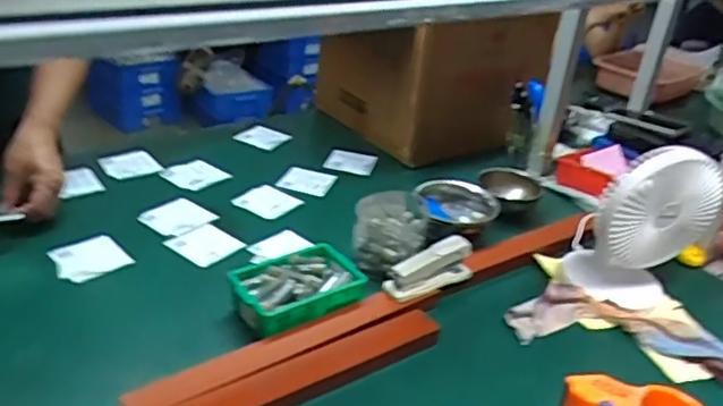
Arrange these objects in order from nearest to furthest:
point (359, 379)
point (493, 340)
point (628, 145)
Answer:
point (359, 379)
point (493, 340)
point (628, 145)

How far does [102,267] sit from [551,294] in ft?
1.935

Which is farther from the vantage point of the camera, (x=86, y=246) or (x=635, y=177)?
(x=86, y=246)

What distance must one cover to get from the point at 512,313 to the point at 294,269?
283 millimetres

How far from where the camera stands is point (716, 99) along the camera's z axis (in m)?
1.758

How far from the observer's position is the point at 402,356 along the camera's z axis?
754 millimetres

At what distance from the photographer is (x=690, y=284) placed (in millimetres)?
946

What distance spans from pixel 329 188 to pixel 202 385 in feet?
1.721

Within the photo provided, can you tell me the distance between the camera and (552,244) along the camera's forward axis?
0.955m

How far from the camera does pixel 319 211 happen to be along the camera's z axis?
1.061 meters

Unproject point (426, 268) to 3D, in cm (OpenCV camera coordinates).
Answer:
(8.3, 8.3, 83.4)

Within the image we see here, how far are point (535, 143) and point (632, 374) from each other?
580mm

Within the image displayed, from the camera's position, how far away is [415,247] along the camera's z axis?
2.950 ft

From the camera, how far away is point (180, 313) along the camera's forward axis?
0.802 meters

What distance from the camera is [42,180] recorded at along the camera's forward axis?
91.1 centimetres

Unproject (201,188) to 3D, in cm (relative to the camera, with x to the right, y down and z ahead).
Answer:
(-26.8, -2.4, 109.3)

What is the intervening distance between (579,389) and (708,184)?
326 mm

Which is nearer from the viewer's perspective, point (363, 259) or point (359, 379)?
point (359, 379)

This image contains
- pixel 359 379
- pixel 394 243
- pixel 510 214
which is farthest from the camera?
pixel 510 214

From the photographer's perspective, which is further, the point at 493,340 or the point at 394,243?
the point at 394,243

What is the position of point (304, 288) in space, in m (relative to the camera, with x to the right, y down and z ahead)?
(-0.068, 0.102, 0.779)

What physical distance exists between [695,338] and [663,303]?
0.299 ft

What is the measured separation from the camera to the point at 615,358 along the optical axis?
0.802 metres
